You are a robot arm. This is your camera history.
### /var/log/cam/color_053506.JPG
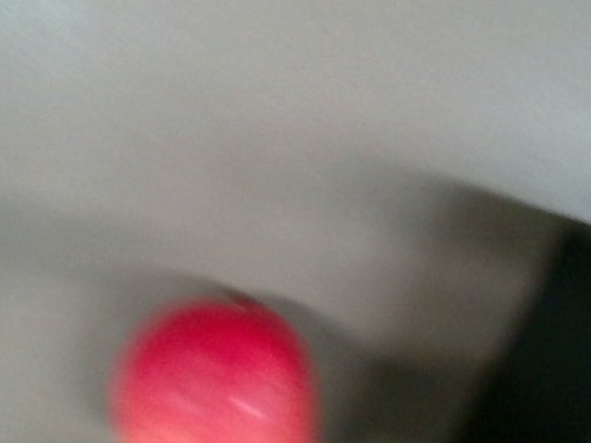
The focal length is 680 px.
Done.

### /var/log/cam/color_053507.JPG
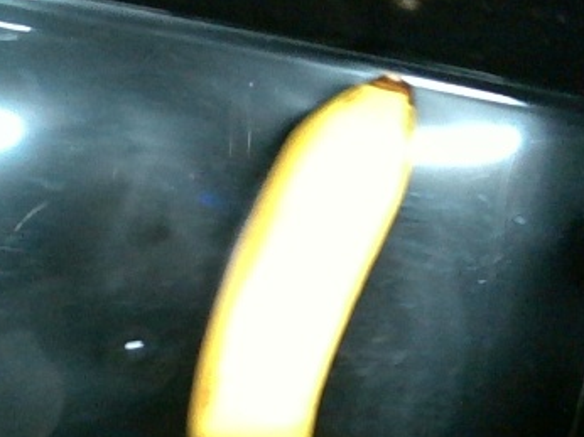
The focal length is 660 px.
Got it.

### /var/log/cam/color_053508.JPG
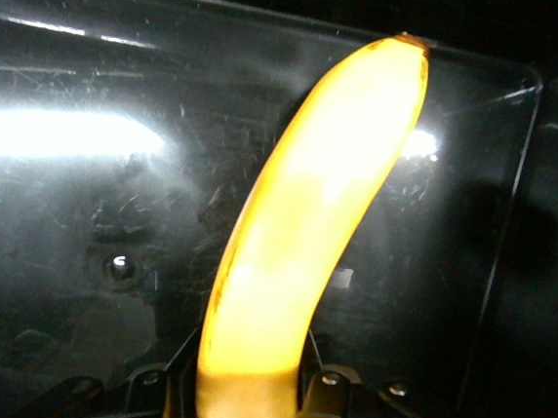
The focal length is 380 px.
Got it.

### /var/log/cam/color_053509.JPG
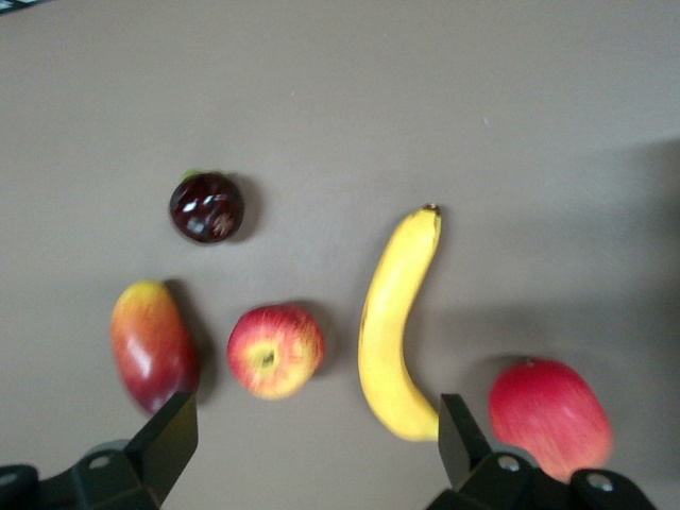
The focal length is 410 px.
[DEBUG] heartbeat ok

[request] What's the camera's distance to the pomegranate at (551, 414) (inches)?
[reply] about 10.4 inches
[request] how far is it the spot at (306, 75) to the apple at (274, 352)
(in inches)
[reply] about 9.1 inches
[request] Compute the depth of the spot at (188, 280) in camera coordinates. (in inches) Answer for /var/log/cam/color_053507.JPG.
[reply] about 8.3 inches
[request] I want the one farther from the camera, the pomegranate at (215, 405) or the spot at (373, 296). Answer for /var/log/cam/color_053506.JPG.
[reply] the spot at (373, 296)
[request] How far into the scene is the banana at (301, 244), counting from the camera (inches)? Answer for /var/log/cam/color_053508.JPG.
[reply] about 4.6 inches
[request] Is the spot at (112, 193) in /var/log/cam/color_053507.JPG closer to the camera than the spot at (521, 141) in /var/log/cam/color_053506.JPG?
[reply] yes
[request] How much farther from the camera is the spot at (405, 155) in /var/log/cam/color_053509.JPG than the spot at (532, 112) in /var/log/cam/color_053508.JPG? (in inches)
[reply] 7.5 inches
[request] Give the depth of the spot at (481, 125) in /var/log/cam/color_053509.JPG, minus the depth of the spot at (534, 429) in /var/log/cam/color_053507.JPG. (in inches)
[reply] 4.0 inches
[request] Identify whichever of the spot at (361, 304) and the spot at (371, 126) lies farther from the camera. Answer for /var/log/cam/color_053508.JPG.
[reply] the spot at (361, 304)
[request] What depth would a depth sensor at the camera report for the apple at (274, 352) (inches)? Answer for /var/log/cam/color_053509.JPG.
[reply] about 12.1 inches
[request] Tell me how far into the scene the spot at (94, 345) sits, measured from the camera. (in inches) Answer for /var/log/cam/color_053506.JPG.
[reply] about 11.6 inches
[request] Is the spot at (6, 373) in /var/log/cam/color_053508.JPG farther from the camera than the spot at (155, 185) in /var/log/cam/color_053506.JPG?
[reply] no
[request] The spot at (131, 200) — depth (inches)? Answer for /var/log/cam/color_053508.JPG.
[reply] about 5.9 inches
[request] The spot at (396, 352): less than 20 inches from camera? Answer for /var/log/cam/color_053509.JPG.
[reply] yes
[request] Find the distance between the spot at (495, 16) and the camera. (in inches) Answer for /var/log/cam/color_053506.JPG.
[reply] about 10.8 inches
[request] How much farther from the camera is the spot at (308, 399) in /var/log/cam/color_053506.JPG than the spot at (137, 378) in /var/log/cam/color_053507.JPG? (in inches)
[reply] 1.2 inches
